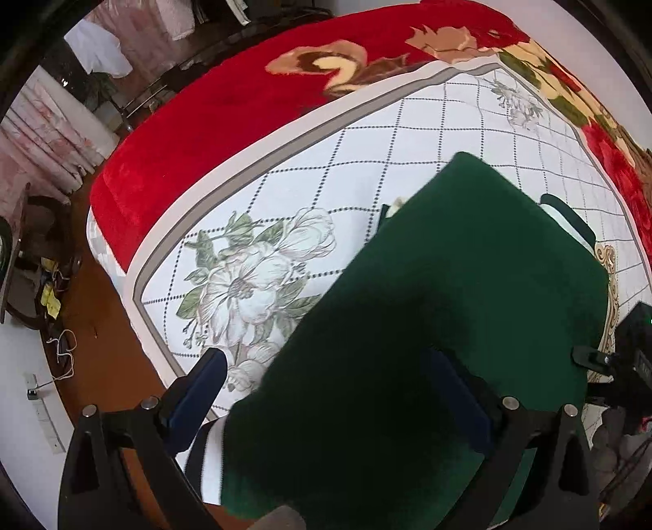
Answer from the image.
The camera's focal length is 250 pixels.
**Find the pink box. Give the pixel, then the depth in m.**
not in view

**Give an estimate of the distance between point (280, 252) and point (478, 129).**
about 0.316 m

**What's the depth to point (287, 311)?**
about 0.226 m

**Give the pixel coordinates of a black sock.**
not in this picture

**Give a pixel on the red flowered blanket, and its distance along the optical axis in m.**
(224, 122), 0.290 m

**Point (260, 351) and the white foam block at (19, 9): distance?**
white foam block not visible

